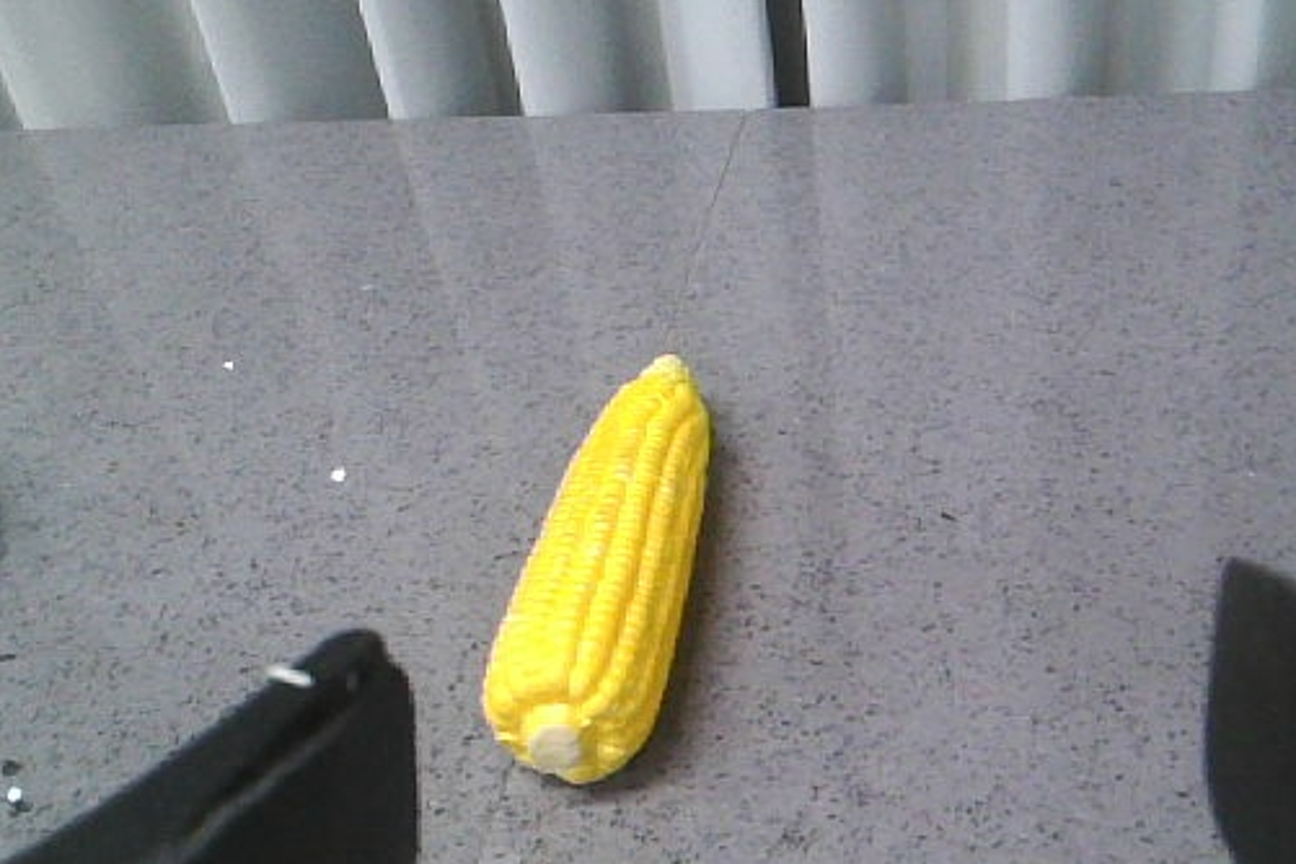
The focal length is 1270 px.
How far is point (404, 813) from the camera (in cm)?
11.2
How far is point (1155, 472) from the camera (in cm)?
45.1
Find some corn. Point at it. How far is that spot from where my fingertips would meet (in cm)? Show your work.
Where the fingertips would meet: pixel (826, 712), depth: about 11.7 cm
Corn: pixel (609, 562), depth: about 36.4 cm
Ahead = object depth - fingertip depth = 36.4 - 11.7 = 24.7 cm
Right of the fingertips: about -5.6 cm
Down from the fingertips: about 2.5 cm
Straight-line distance = sqrt(ahead^2 + right^2 + down^2) = sqrt(24.7^2 + (-5.6)^2 + 2.5^2) = 25.4 cm
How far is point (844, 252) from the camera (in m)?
0.600
